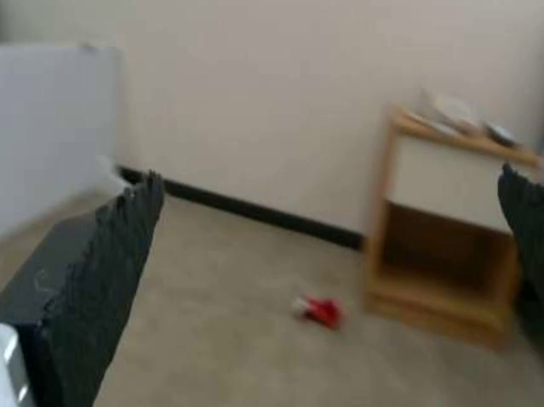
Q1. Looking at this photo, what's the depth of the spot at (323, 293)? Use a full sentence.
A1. Relative to the camera, the spot at (323, 293) sits at a depth of 1.28 m.

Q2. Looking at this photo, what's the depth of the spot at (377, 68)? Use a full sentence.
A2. Relative to the camera, the spot at (377, 68) sits at a depth of 1.38 m.

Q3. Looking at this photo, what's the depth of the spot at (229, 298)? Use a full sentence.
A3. Relative to the camera, the spot at (229, 298) sits at a depth of 1.18 m.

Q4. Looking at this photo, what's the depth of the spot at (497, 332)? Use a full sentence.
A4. Relative to the camera, the spot at (497, 332) sits at a depth of 1.16 m.

